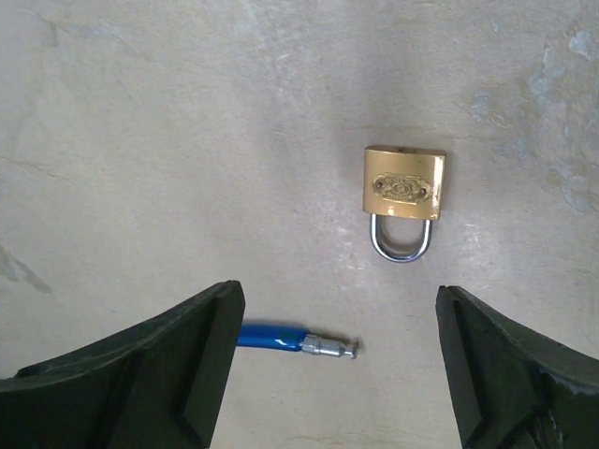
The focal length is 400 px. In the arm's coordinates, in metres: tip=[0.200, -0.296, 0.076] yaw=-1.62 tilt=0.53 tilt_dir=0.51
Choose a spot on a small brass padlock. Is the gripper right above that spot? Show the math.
Small brass padlock: pixel (404, 170)
Spot straight below the gripper: (379, 229)
Offset right in the image ≈ 0.012 m
Offset up in the image ≈ 0.034 m
Image right, in the arm's axes = (cos(yaw), sin(yaw)) = (cos(-1.62), sin(-1.62)) = (-0.049, -0.999)
Image up, in the arm's axes = (-sin(yaw), cos(yaw)) = (0.999, -0.049)
Move = offset right * image right + offset up * image up = 0.012 * (-0.049, -0.999) + 0.034 * (0.999, -0.049) = (0.033, -0.014) m
Goal = tip + move = (0.200, -0.296) + (0.033, -0.014) = (0.233, -0.310) m
Distance to move = sqrt(0.033^2 + (-0.014)^2) = 0.036 m
Lined up (within 0.02 m)? 0.036 >= 0.02, so no
